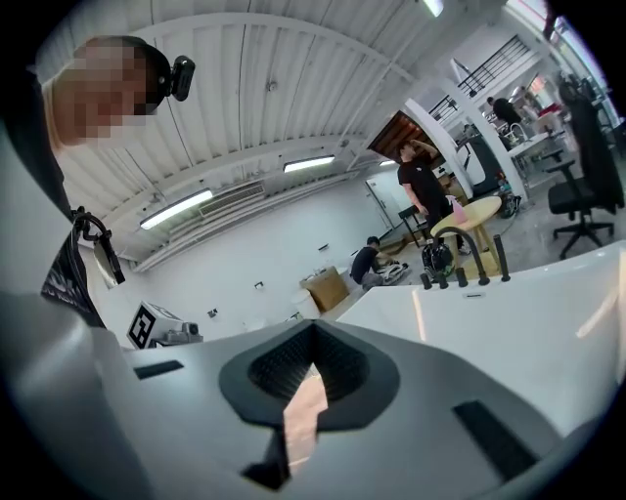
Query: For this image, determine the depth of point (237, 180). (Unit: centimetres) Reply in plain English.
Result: Point (237, 180) sits 230.2 centimetres from the camera.
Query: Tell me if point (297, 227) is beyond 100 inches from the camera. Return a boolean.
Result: true
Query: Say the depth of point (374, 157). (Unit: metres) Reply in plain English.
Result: Point (374, 157) sits 4.089 metres from the camera.
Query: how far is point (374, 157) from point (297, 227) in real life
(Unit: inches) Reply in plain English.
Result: The Euclidean distance from point (297, 227) to point (374, 157) measures 131.3 inches.
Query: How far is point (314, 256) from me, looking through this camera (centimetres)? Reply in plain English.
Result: Along the camera's viewing axis, point (314, 256) is 350.8 centimetres out.
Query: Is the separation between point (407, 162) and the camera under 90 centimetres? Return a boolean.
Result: false
